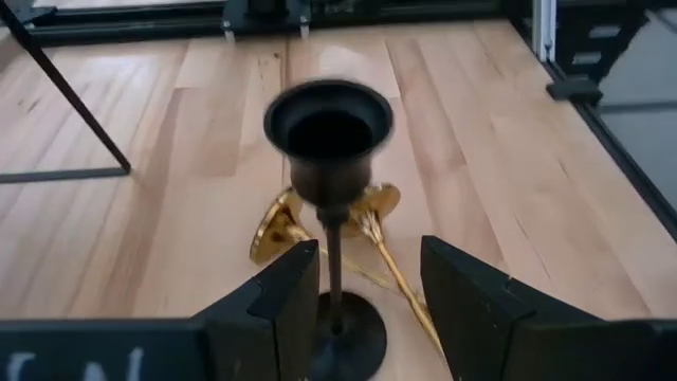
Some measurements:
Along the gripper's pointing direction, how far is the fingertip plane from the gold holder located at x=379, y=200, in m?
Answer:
0.135 m
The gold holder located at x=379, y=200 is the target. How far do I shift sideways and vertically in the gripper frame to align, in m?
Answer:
right by 0.017 m, then down by 0.034 m
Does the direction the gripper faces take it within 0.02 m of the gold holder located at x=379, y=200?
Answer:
nope
